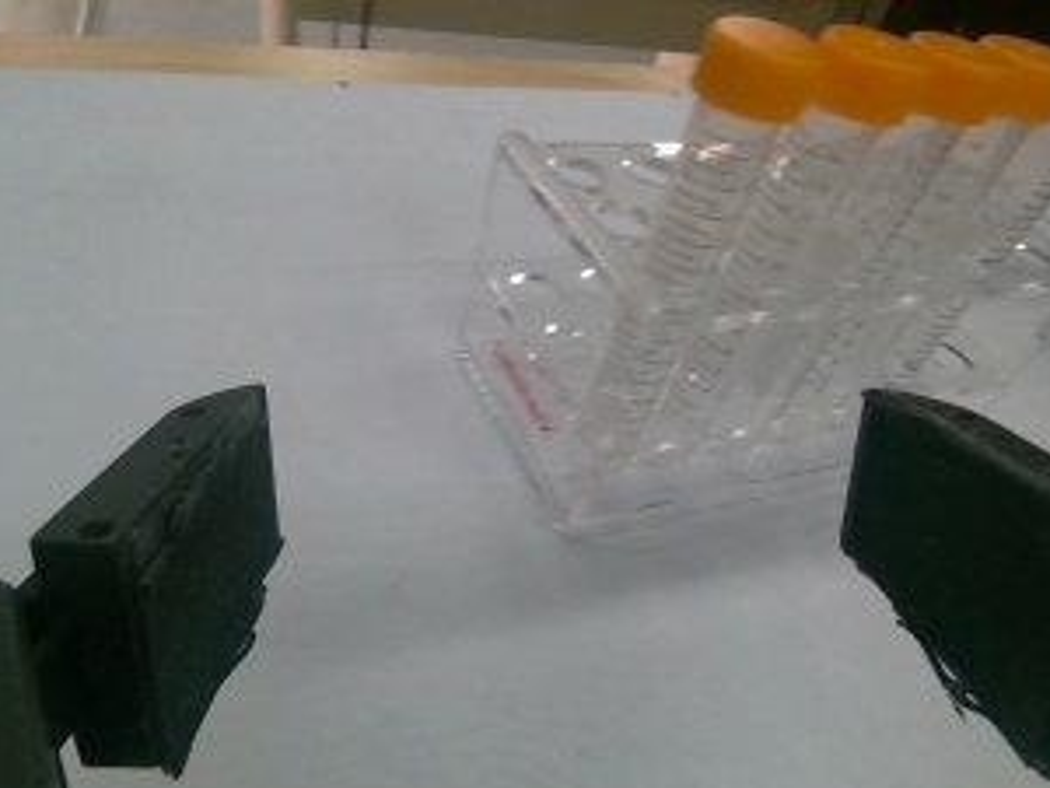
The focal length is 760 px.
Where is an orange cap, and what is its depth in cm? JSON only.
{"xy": [757, 71], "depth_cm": 13.0}
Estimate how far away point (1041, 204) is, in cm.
18.2
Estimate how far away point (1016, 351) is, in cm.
31.0
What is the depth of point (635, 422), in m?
0.188
